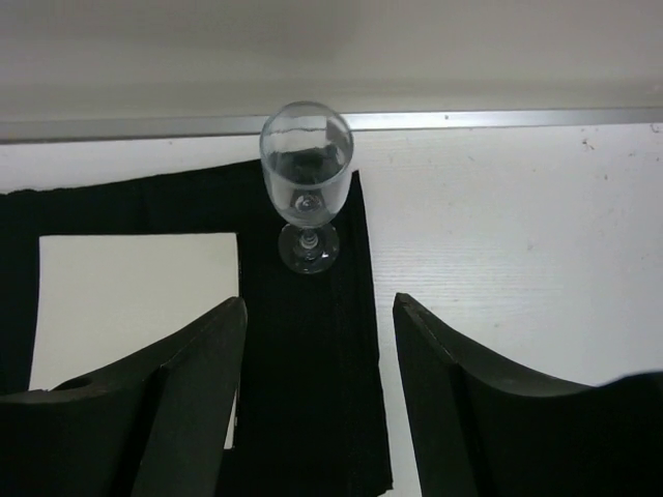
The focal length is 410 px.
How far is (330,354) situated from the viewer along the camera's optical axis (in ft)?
1.348

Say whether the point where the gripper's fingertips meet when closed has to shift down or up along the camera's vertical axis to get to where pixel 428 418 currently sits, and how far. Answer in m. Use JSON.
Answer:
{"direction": "down", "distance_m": 0.020}

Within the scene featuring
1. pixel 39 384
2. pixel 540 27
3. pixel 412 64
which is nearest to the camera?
pixel 540 27

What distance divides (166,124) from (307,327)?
0.281 m

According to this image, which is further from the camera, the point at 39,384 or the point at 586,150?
the point at 586,150

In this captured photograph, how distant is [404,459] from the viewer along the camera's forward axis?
0.404m

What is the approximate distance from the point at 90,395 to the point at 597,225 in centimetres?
50.6

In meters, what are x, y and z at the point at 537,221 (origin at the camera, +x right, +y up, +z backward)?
(0.223, 0.033, -0.445)

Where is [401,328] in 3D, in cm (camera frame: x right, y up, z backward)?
(2.2, -2.5, -13.2)

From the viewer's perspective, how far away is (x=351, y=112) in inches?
18.17

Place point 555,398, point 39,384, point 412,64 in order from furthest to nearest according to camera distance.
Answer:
point 39,384, point 412,64, point 555,398

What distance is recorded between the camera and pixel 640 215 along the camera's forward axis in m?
0.448

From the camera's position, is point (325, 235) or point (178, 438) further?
point (325, 235)

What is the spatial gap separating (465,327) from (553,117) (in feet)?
0.853

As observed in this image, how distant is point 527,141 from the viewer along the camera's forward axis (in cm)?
46.1

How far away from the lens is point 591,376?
0.418 meters

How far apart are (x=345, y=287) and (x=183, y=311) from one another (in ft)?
0.542

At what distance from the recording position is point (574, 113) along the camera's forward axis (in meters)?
0.460

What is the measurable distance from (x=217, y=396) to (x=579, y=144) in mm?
495

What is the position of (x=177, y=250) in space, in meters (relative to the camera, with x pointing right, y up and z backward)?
(-0.160, 0.002, -0.421)

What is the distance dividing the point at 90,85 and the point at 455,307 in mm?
426

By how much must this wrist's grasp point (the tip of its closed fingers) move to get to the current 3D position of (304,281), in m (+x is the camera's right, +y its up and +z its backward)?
(-0.025, -0.011, -0.276)

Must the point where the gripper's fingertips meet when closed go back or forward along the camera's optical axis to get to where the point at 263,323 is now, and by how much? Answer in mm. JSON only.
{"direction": "forward", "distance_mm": 268}

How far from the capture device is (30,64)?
359 mm

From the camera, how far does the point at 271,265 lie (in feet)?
1.402

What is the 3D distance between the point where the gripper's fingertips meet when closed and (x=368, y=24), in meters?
0.257

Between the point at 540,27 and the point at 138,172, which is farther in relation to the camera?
the point at 138,172
